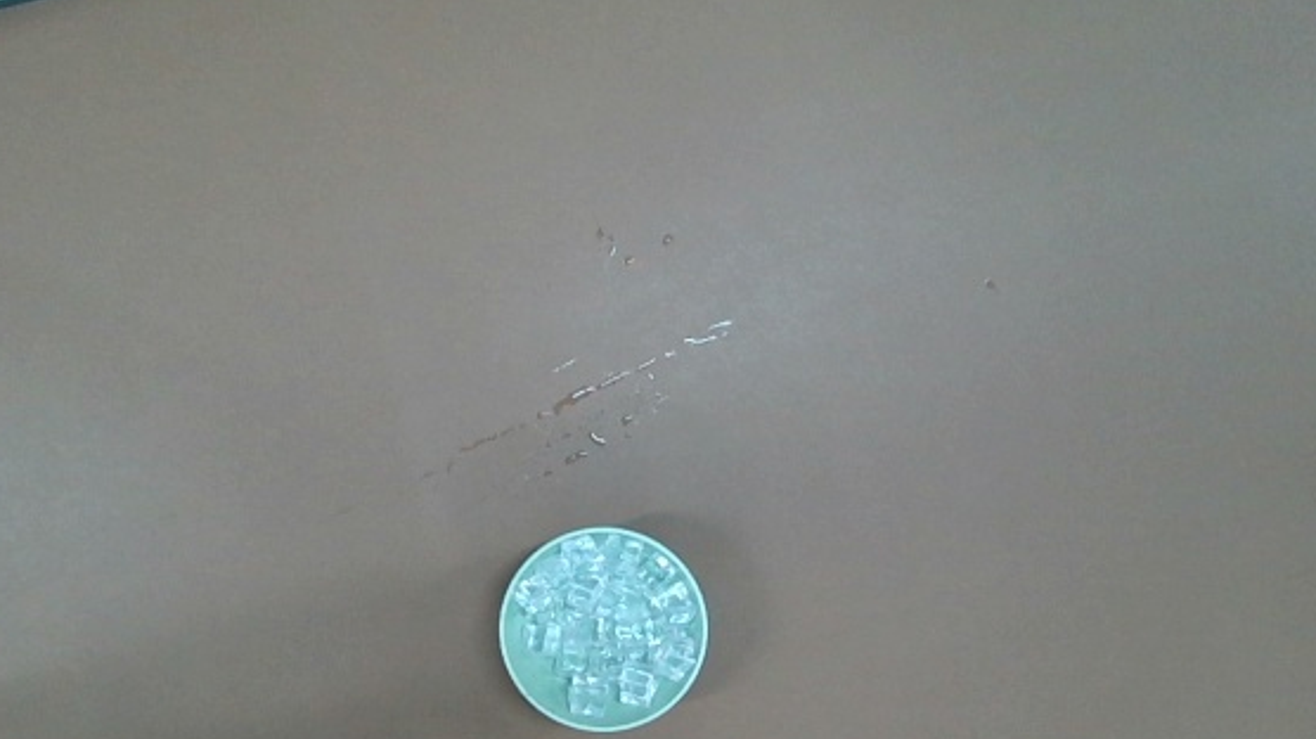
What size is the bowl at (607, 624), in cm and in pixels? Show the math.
Real size ≈ 13.6 cm
Edges: (603, 527), (603, 733)
Size in the image = 733 − 527 = 206 px
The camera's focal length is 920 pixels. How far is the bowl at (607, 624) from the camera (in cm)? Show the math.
Distance = focal length × real size ÷ size in the image = 920 × 13.6 ÷ 206 = 60.7 cm
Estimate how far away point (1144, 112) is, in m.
0.61
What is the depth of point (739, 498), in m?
0.64
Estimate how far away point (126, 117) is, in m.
0.61
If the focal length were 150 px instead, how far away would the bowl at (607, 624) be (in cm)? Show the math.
Distance = focal length × real size ÷ size in the image = 150 × 13.6 ÷ 206 = 9.9 cm
